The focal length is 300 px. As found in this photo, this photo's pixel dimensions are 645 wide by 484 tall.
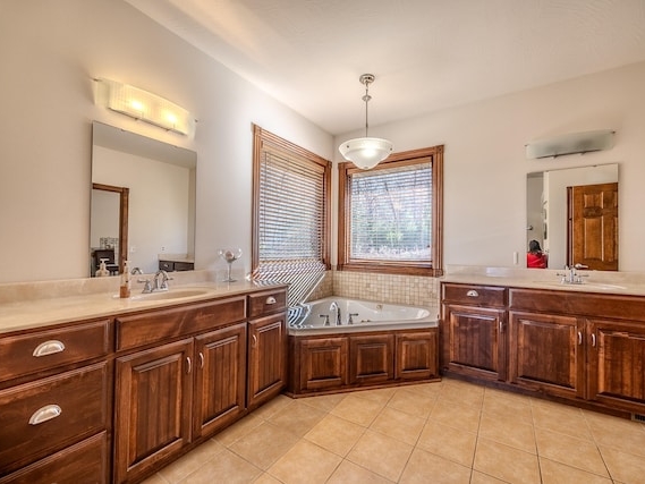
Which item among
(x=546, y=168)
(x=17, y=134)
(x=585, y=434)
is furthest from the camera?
(x=546, y=168)

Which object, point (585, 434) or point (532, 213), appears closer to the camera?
point (585, 434)

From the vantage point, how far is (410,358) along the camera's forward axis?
8.76ft

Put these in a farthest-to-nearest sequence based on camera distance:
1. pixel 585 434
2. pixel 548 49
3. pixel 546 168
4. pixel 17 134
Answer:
pixel 546 168
pixel 548 49
pixel 585 434
pixel 17 134

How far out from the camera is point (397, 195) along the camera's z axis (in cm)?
362

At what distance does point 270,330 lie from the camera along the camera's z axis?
2.31 metres

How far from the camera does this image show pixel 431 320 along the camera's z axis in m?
2.74

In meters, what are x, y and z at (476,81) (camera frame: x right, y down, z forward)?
(1.44, -1.50, 2.71)

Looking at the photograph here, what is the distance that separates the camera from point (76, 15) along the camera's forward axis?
5.80 ft

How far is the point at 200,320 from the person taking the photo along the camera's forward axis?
180 centimetres

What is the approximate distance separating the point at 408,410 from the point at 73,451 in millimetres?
1989

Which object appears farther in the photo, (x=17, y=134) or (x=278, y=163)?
(x=278, y=163)

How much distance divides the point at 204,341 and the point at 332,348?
3.67 feet

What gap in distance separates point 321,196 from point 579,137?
8.86ft

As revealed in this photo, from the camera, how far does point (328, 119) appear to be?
11.8 ft

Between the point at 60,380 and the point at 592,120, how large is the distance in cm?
411

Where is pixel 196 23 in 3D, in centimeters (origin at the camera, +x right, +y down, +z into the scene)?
(-87, -152, 210)

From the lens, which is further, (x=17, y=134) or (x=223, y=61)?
(x=223, y=61)

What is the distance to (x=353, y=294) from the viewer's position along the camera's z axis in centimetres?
382

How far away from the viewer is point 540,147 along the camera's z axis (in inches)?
109

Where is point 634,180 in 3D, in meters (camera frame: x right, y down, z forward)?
(2.66, -0.52, 2.44)

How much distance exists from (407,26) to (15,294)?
2.81 m

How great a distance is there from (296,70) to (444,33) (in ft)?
4.01
